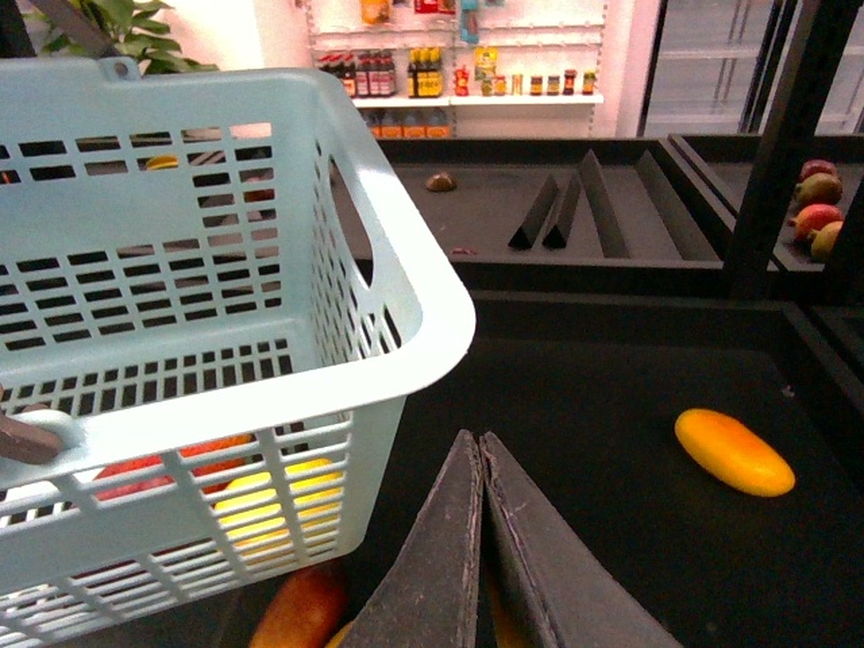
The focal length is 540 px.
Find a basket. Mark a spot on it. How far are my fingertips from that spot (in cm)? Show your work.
Where the fingertips would meet: pixel (474, 451), depth ≈ 10.0 cm
Basket: pixel (196, 327), depth ≈ 42.4 cm
Ahead = object depth - fingertip depth = 42.4 - 10.0 = 32.4 cm
Right of the fingertips ≈ -19.5 cm
Down from the fingertips ≈ -2.5 cm
Straight-line distance = √(ahead² + right² + down²) = √(32.4² + (-19.5)² + (-2.5)²) = 37.9 cm
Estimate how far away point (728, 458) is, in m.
0.555
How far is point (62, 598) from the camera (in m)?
0.224
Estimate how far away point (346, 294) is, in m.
0.295
